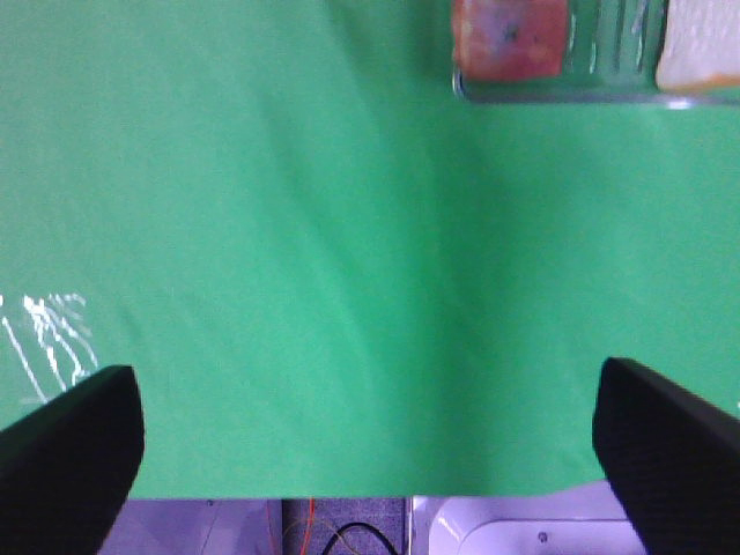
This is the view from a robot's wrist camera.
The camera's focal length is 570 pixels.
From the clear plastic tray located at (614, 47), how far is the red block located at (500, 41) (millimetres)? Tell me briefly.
Looks like 55 mm.
